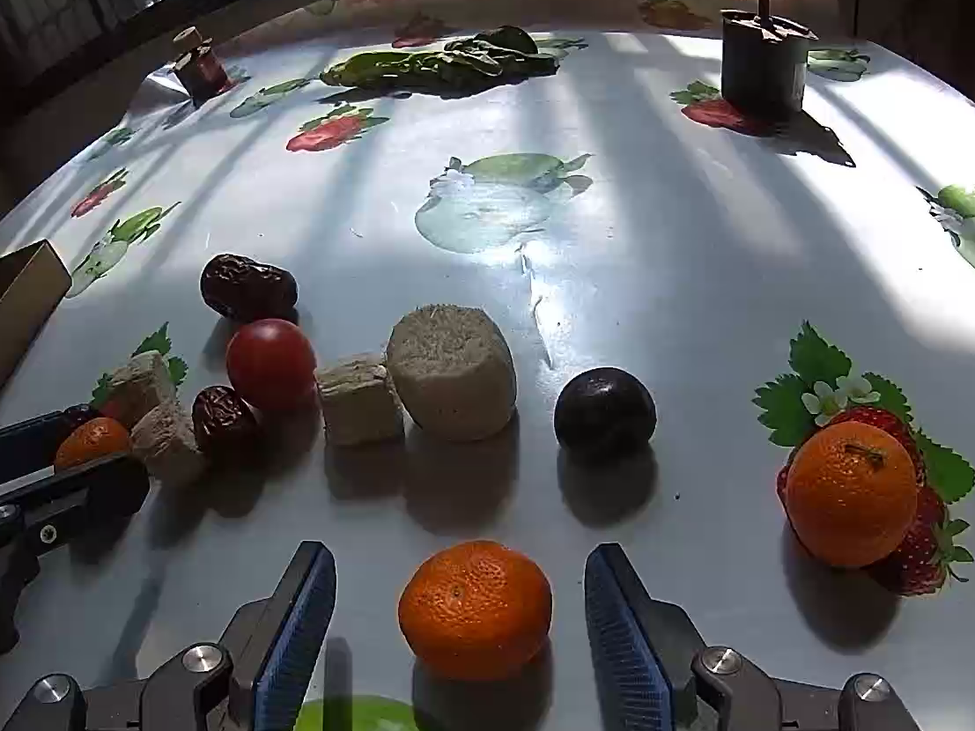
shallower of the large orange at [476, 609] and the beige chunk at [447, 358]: The large orange.
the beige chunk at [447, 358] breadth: 3.0 cm.
